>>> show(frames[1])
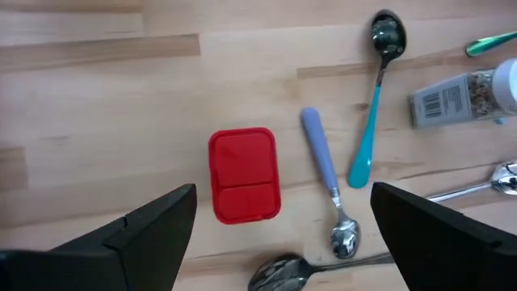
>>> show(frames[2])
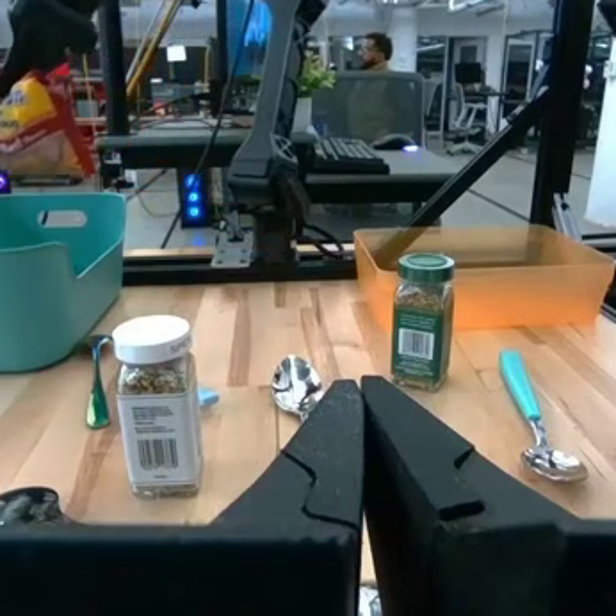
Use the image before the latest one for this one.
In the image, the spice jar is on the right.
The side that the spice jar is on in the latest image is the left.
